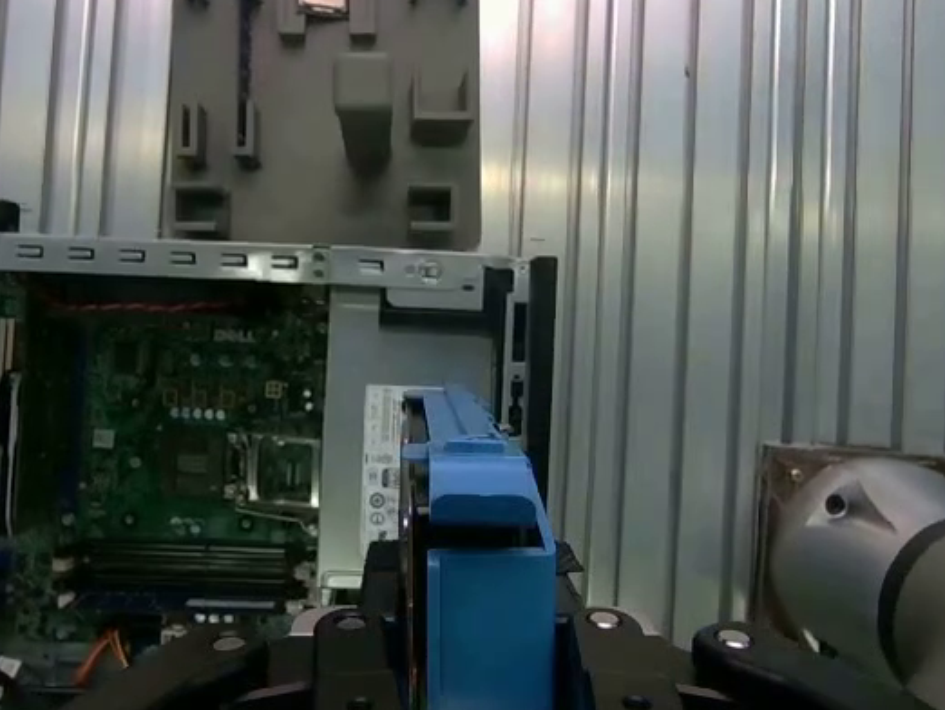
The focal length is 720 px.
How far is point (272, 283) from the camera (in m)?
0.464
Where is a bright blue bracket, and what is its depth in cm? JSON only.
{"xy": [487, 596], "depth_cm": 11.6}
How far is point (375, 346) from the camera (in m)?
0.330
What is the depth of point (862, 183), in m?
0.509
